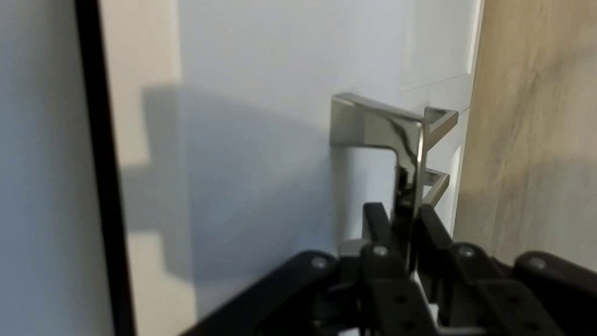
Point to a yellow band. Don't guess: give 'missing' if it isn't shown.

missing

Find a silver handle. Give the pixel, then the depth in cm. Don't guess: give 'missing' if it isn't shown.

<379, 127>, 15.0 centimeters

